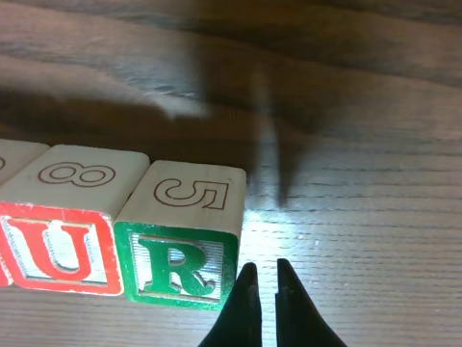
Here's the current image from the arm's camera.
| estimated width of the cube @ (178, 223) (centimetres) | 2.9 |
